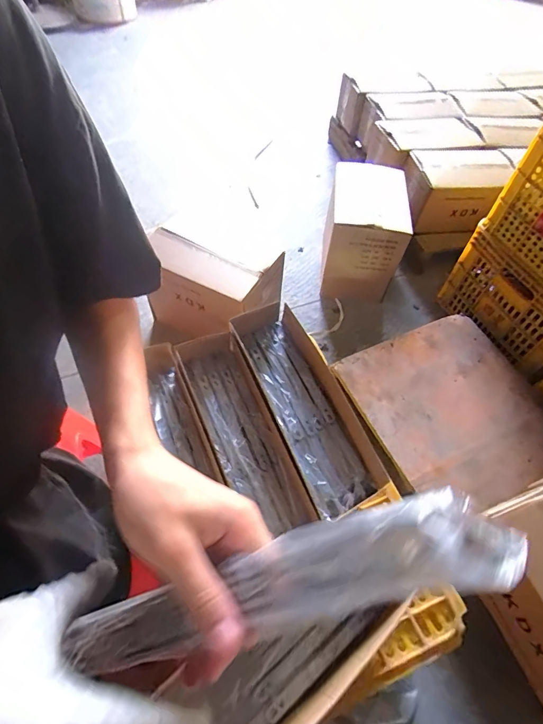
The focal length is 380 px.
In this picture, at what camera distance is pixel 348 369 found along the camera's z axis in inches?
39.20

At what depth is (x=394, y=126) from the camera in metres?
1.37

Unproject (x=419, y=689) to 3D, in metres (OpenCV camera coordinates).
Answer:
(0.288, 0.637, 0.741)

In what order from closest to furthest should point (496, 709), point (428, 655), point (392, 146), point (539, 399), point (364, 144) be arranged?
point (428, 655) → point (496, 709) → point (539, 399) → point (392, 146) → point (364, 144)

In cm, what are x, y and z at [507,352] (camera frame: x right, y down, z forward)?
(65.6, -2.7, 105.9)

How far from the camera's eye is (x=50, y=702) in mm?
179

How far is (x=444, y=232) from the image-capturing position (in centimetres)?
131.4

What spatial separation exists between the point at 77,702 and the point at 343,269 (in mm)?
1183

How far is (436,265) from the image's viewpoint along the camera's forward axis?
1269mm

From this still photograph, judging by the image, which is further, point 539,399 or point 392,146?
point 392,146

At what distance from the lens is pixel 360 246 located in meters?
1.12

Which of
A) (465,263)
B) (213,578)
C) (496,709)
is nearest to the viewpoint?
(213,578)

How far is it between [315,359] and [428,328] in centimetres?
60.7

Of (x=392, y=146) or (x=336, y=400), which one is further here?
(x=392, y=146)

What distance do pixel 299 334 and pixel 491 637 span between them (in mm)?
752

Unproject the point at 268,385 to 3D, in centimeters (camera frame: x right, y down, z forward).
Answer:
(-0.5, 3.6, 58.8)

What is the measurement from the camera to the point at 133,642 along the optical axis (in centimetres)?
25.1

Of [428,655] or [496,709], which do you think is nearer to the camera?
[428,655]

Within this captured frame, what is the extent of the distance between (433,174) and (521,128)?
33.9cm

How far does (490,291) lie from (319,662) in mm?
1004

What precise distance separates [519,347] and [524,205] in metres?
0.36

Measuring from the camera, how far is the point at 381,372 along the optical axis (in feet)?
3.23

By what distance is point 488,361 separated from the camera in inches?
40.14
